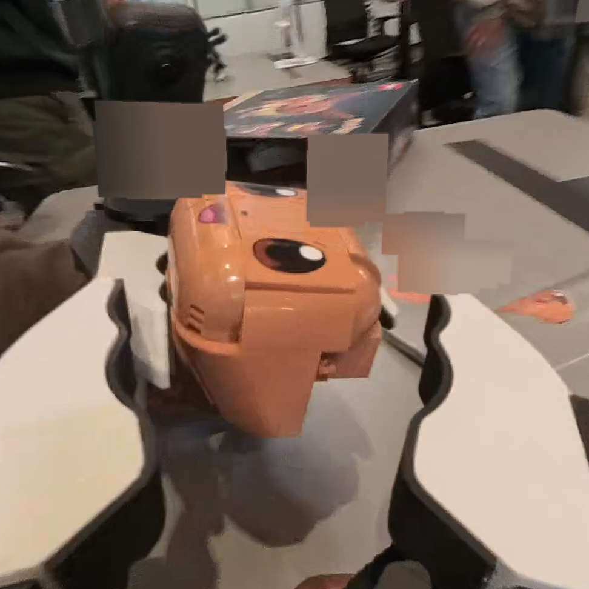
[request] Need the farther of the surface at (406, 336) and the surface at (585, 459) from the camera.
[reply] surface at (406, 336)
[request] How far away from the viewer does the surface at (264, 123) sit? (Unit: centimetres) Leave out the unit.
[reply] 57.5
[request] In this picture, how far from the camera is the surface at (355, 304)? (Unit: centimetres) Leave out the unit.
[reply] 13.8
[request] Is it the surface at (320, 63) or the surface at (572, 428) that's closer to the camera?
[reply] surface at (572, 428)
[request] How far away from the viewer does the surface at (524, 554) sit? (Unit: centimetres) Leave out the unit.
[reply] 6.3
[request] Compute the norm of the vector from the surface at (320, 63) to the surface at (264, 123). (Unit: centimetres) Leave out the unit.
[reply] 172.5
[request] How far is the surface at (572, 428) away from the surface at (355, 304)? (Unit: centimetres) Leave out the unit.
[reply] 6.6
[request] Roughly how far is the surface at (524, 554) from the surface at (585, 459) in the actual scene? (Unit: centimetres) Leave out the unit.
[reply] 2.2
